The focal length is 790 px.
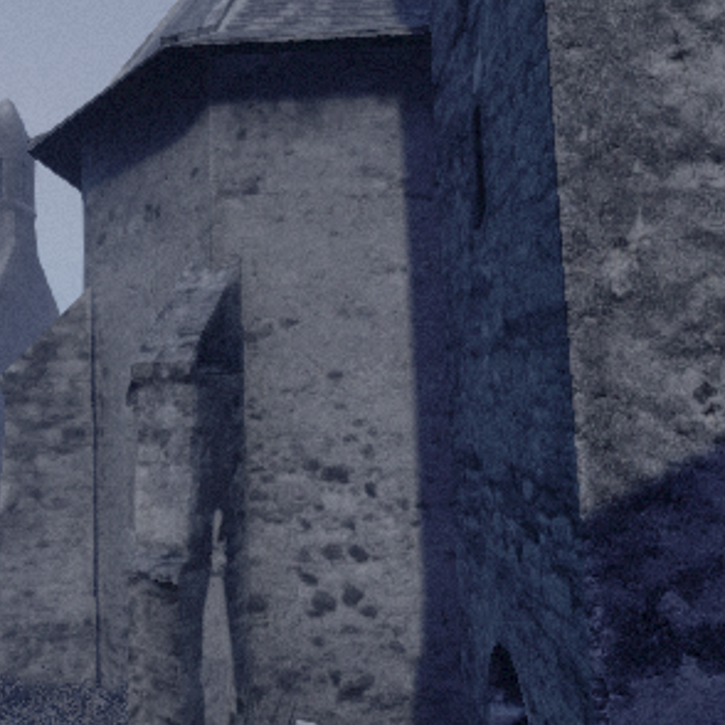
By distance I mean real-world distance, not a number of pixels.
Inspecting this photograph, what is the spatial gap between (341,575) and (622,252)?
506 centimetres

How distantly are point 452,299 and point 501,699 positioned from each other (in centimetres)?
319

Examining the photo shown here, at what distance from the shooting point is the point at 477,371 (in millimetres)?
6139

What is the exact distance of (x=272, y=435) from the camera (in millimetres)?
8078

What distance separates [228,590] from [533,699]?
3520 millimetres

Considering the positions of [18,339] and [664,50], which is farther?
[18,339]

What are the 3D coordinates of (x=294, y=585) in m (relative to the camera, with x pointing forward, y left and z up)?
(8.05, 0.73, -2.23)

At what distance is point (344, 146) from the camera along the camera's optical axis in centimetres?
822

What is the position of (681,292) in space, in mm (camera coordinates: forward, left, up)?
(4082, -1532, 358)

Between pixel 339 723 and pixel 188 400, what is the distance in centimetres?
362

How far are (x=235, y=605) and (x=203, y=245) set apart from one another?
3681mm

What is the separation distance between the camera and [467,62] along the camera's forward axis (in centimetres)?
600

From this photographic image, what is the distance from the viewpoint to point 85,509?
32.7 feet

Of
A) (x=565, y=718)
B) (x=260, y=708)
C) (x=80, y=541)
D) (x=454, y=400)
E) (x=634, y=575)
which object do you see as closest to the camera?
(x=634, y=575)

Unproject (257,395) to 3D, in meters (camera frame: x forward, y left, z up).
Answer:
(8.08, 1.12, -0.33)

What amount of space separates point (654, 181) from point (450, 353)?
10.8ft

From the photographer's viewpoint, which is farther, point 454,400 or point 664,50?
point 454,400

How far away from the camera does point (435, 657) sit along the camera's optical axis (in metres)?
8.13

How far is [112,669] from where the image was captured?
983 centimetres

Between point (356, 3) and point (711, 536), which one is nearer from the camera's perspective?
point (711, 536)

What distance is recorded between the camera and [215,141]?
813 centimetres

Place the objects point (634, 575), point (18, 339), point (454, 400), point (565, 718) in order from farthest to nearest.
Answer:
point (18, 339), point (454, 400), point (565, 718), point (634, 575)

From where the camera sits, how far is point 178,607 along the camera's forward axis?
6.86 m
